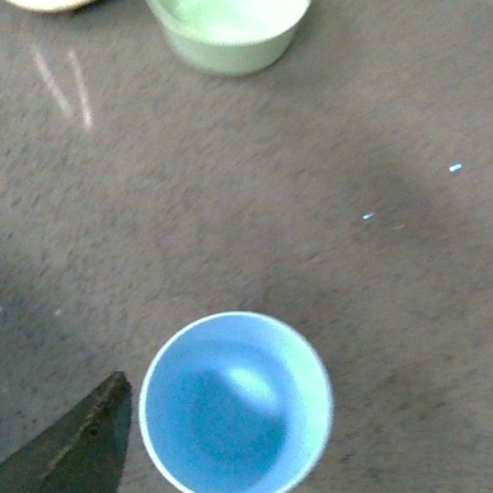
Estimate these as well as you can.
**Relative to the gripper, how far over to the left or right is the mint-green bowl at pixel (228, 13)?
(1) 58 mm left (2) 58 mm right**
1

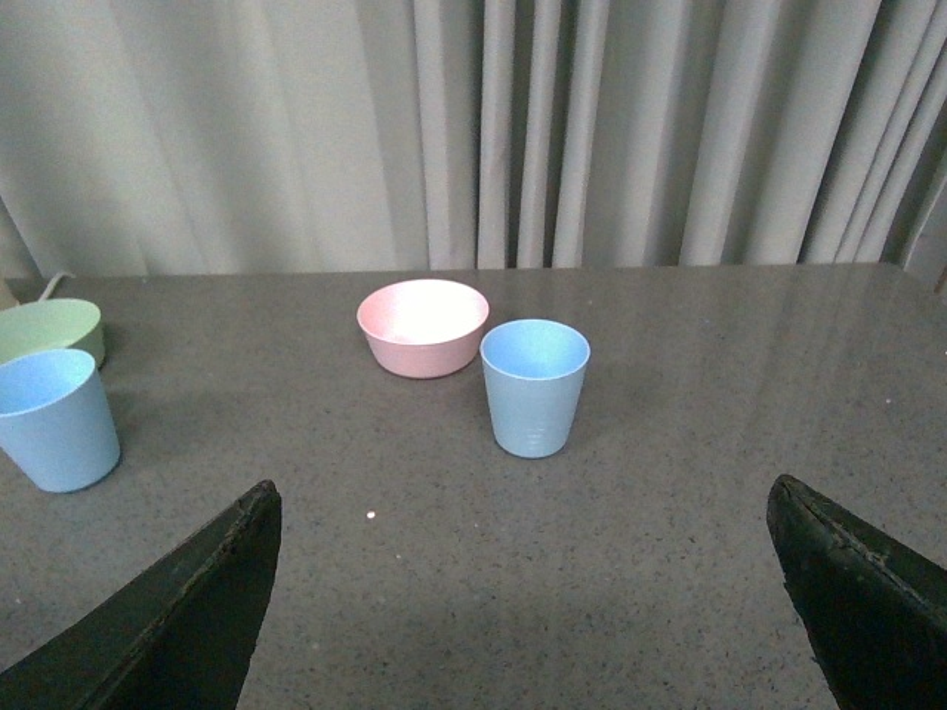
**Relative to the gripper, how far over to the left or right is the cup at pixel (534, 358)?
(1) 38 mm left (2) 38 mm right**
2

